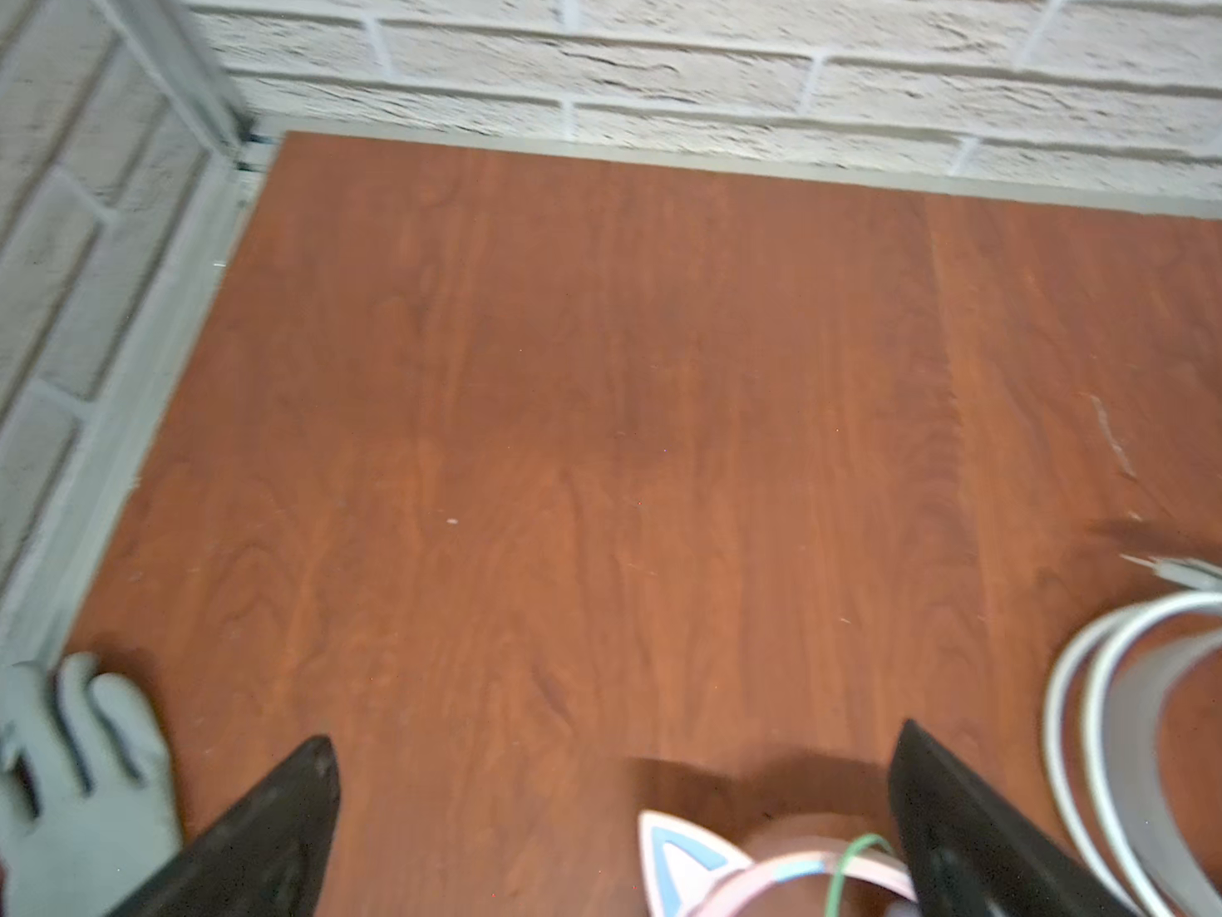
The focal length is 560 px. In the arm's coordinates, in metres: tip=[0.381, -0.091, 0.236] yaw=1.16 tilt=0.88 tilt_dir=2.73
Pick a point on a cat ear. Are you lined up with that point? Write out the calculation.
Cat ear: pixel (684, 861)
Where the gripper would land if lowered straight down: (609, 722)
Error right in the picture ≈ 0.034 m
Error up in the picture ≈ -0.053 m
Picture right, in the arm's axes = (cos(yaw), sin(yaw)) = (cos(1.16), sin(1.16)) = (0.399, 0.917)
Picture up, in the arm's axes = (-sin(yaw), cos(yaw)) = (-0.917, 0.399)
Move = error right × picture right + error up × picture up = 0.034 × (0.399, 0.917) + (-0.053) × (-0.917, 0.399) = (0.062, 0.010) m
New position = tip + move = (0.381, -0.091) + (0.062, 0.010) = (0.443, -0.081) m
Distance to move = √(0.062² + 0.010²) = 0.063 m
Lined up (within 0.02 m)? 0.063 ≥ 0.02, so no
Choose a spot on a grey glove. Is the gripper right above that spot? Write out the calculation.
Grey glove: pixel (59, 774)
Where the gripper would land if lowered straight down: (609, 722)
Error right in the picture ≈ -0.269 m
Error up in the picture ≈ -0.020 m
Picture right, in the arm's axes = (cos(yaw), sin(yaw)) = (cos(1.16), sin(1.16)) = (0.399, 0.917)
Picture up, in the arm's axes = (-sin(yaw), cos(yaw)) = (-0.917, 0.399)
Move = error right × picture right + error up × picture up = -0.269 × (0.399, 0.917) + (-0.020) × (-0.917, 0.399) = (-0.089, -0.255) m
New position = tip + move = (0.381, -0.091) + (-0.089, -0.255) = (0.292, -0.346) m
Distance to move = √((-0.089)² + (-0.255)²) = 0.270 m
Lined up (within 0.02 m)? 0.270 ≥ 0.02, so no
